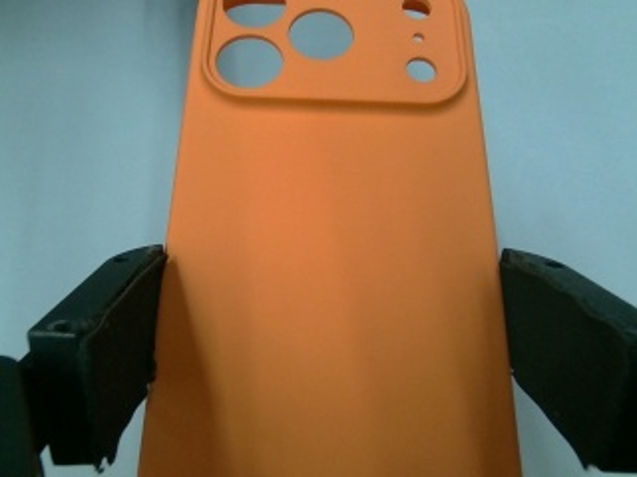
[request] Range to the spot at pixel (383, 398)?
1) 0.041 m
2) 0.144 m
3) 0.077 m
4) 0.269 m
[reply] 3
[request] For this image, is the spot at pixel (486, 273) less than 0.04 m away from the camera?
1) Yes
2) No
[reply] 2
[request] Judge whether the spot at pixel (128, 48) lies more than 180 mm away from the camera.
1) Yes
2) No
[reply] 1
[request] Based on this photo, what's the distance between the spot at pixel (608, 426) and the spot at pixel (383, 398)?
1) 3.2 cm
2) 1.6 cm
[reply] 1
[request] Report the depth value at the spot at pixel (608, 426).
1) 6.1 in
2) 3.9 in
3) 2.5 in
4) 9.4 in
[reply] 3
